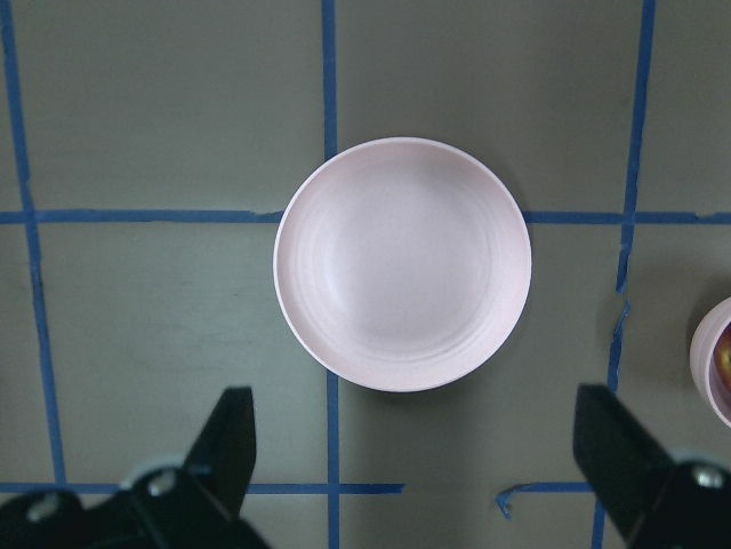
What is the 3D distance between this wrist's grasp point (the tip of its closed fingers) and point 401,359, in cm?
28.4

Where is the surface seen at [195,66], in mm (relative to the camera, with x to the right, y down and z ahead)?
(-137, -157, 409)

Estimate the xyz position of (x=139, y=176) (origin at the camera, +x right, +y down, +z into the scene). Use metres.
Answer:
(-0.186, -0.076, 0.423)

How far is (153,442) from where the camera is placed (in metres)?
0.46

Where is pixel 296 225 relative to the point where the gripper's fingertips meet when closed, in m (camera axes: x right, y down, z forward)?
(-0.072, -0.075, 0.253)

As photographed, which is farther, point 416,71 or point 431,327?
point 431,327

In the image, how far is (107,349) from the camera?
0.45 metres

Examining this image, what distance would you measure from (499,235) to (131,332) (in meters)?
0.31

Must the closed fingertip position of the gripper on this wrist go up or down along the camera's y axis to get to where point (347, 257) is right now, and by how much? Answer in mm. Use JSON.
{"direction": "up", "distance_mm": 50}

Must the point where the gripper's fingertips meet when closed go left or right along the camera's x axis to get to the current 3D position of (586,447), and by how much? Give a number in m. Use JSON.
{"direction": "right", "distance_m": 0.043}

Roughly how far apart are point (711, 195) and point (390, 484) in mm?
362

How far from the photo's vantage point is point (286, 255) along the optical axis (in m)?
0.41

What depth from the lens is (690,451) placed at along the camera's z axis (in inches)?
18.60

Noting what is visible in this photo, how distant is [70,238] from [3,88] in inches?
4.84

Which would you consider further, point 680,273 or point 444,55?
point 680,273

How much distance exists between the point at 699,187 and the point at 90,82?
48.7 cm

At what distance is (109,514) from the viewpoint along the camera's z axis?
0.10m

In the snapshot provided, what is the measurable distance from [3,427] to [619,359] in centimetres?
53.2

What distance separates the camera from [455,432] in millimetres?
465

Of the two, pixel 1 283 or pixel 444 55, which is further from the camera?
pixel 1 283

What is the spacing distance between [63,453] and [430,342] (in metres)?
0.33

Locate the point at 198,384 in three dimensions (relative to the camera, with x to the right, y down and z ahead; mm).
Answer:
(-150, 95, 455)

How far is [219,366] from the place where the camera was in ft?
1.48

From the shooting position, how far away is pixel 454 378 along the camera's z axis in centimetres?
43.0

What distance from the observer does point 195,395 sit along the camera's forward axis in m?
0.46
